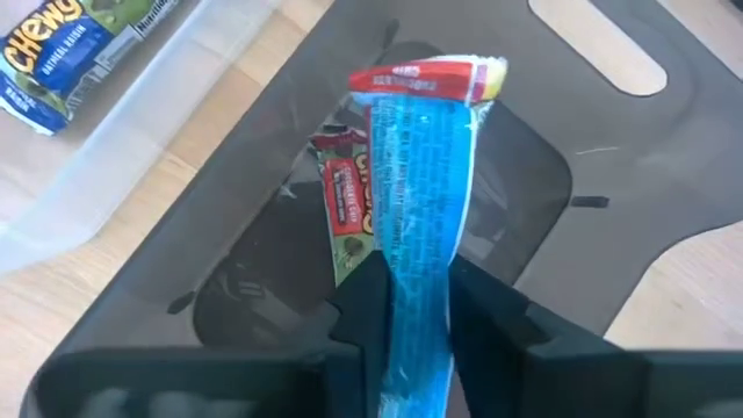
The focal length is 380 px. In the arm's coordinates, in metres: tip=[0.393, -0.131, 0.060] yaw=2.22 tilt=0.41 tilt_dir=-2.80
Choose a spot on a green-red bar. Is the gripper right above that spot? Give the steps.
Green-red bar: pixel (343, 202)
Spot straight below the gripper: (406, 273)
Gap right in the image: about -0.016 m
Gap up in the image: about 0.021 m
Image right, in the arm's axes = (cos(yaw), sin(yaw)) = (cos(2.22), sin(2.22)) = (-0.605, 0.797)
Image up, in the arm's axes = (-sin(yaw), cos(yaw)) = (-0.797, -0.605)
Move = gap right * image right + gap up * image up = -0.016 * (-0.605, 0.797) + 0.021 * (-0.797, -0.605) = (-0.007, -0.025) m
New position = tip + move = (0.393, -0.131) + (-0.007, -0.025) = (0.386, -0.156) m
Distance to move = sqrt((-0.007)^2 + (-0.025)^2) = 0.026 m
Lined up (within 0.02 m)? 0.026 >= 0.02, so no
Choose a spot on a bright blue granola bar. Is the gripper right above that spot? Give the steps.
Bright blue granola bar: pixel (420, 174)
Spot straight below the gripper: (406, 273)
Gap right in the image: about -0.001 m
Gap up in the image: about 0.025 m
Image right, in the arm's axes = (cos(yaw), sin(yaw)) = (cos(2.22), sin(2.22)) = (-0.605, 0.797)
Image up, in the arm's axes = (-sin(yaw), cos(yaw)) = (-0.797, -0.605)
Move = gap right * image right + gap up * image up = -0.001 * (-0.605, 0.797) + 0.025 * (-0.797, -0.605) = (-0.019, -0.016) m
New position = tip + move = (0.393, -0.131) + (-0.019, -0.016) = (0.374, -0.147) m
Distance to move = sqrt((-0.019)^2 + (-0.016)^2) = 0.025 m
Lined up (within 0.02 m)? 0.025 >= 0.02, so no
